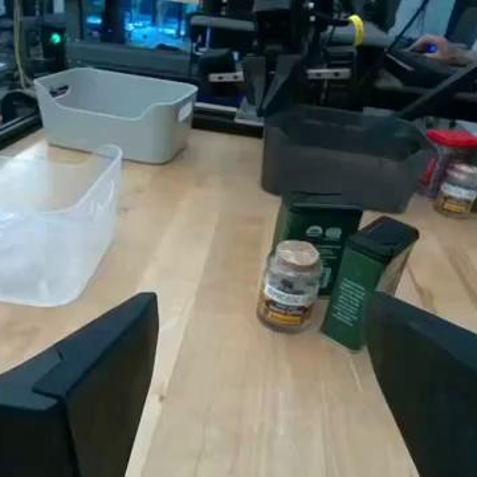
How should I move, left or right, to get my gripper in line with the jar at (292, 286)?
right

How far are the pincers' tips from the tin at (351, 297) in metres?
0.194 m

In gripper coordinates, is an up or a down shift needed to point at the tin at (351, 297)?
down

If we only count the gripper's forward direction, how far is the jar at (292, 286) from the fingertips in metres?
0.172 m

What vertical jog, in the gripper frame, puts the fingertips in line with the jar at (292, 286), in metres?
down by 0.074 m

